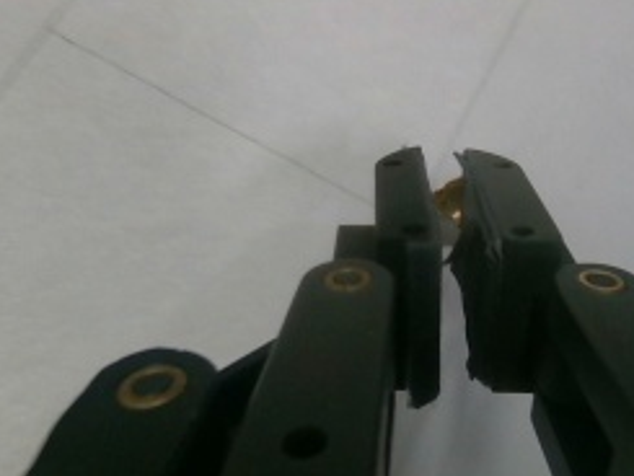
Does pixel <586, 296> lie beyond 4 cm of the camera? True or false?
true
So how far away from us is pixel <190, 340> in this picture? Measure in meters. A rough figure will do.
~0.12 m
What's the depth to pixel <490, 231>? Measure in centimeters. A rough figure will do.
~9 cm
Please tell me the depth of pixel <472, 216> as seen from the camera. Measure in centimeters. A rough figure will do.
~10 cm
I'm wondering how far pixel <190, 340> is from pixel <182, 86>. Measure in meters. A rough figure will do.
~0.06 m
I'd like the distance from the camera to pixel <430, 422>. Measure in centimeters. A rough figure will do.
~12 cm
